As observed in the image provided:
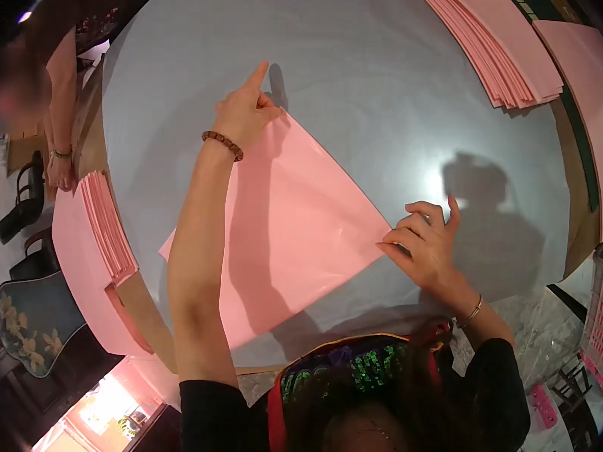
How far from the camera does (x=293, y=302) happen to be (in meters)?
0.346

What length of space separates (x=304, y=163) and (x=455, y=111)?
0.225 metres

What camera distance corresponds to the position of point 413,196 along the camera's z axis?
276 mm

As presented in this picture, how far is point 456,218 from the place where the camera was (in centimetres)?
26.1

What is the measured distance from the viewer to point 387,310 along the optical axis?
328 millimetres

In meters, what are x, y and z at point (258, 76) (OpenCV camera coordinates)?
(-0.056, -0.187, 0.244)

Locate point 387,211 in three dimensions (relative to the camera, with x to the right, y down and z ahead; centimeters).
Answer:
(11.4, -2.0, 29.2)

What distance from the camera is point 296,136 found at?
0.962ft

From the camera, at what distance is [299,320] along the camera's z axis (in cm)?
36.7

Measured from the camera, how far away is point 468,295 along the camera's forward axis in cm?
24.5

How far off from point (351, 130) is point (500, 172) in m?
0.229

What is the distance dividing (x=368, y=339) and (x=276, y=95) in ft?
1.143

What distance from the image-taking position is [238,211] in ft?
1.122

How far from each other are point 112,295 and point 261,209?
0.621 metres

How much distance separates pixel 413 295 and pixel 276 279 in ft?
0.699

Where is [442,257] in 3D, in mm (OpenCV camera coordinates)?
(175, 39, 249)

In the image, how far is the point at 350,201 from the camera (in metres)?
0.301

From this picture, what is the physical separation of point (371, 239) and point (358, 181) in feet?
0.265
